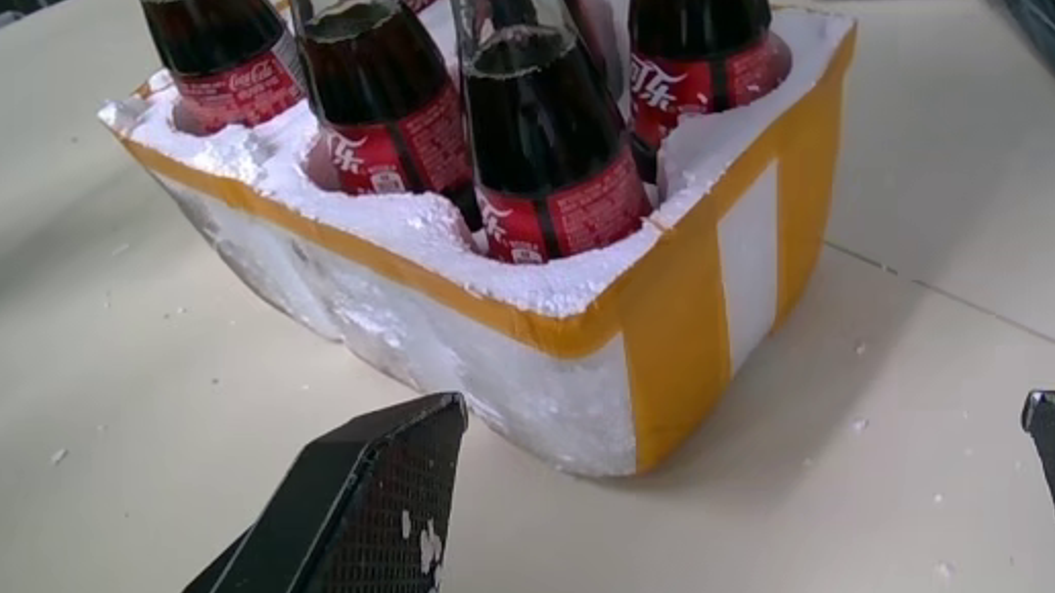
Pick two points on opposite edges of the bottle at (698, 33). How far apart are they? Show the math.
Real span ≈ 4.5 cm
Edge pixels: (630, 35), (769, 31)
Apparent span = sqrt((769 - 630)^2 + (35 - 31)^2) = 139 px
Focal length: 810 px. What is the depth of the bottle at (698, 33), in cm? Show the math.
Distance from the camera = focal length * real span / apparent span = 810 * 4.5 / 139 = 26.2 cm
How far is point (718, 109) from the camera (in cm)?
25.9
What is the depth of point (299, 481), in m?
0.072
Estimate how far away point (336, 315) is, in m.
0.319
